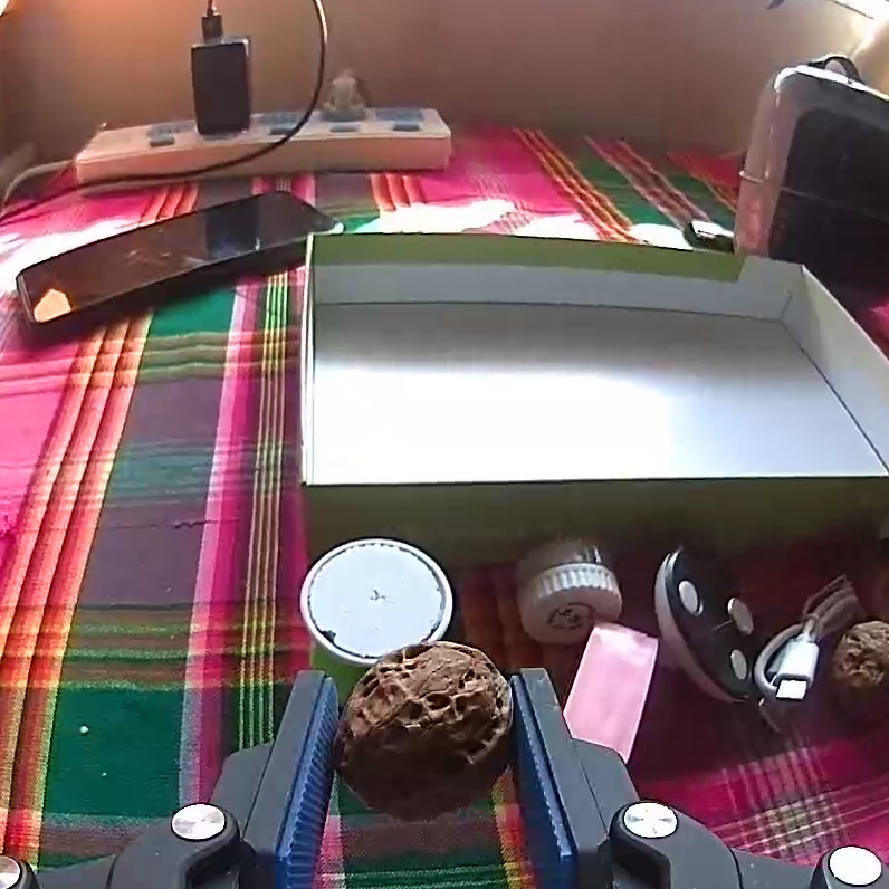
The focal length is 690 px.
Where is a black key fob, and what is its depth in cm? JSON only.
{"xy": [708, 628], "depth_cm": 16.5}
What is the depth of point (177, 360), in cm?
26.0
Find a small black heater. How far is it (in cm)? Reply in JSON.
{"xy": [839, 185], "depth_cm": 29.0}
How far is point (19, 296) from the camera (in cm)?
27.9
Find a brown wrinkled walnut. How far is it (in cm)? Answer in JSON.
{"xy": [424, 739], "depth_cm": 10.1}
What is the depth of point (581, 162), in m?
0.47
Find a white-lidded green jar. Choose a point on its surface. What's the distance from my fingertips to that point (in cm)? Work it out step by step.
Where the fingertips would meet: at (417, 694), depth ≈ 13.1 cm
White-lidded green jar: at (376, 598), depth ≈ 15.4 cm
Ahead = object depth - fingertip depth = 15.4 - 13.1 = 2.3 cm
Right of the fingertips ≈ -0.9 cm
Down from the fingertips ≈ -1.6 cm
Straight-line distance = √(ahead² + right² + down²) = √(2.3² + (-0.9)² + (-1.6)²) = 2.9 cm
